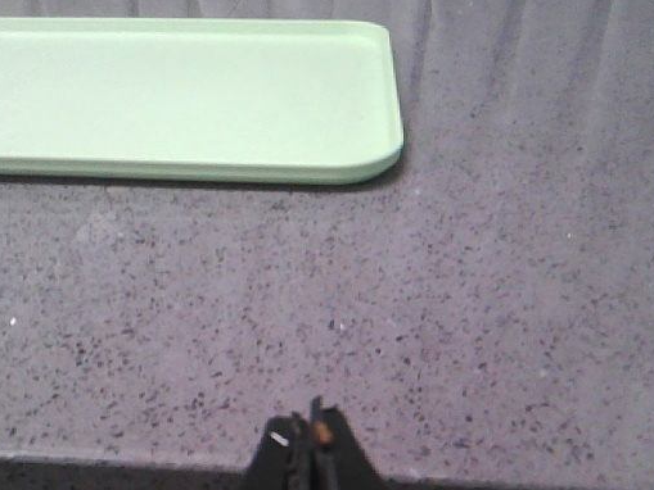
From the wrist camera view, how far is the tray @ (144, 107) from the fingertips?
The distance separating the tray @ (144, 107) from the fingertips is 311mm.
